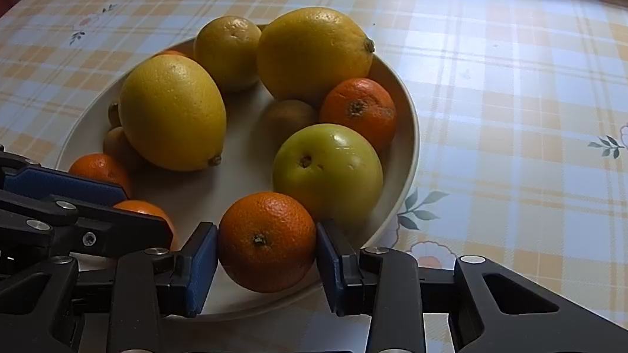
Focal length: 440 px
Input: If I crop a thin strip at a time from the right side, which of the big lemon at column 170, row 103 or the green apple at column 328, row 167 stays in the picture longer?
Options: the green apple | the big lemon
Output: the big lemon
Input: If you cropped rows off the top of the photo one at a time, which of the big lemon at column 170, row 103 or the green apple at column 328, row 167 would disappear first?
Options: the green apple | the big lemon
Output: the big lemon
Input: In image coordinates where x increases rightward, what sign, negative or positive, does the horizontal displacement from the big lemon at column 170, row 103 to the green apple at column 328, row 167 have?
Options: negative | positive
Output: positive
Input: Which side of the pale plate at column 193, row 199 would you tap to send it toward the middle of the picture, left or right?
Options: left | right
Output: left
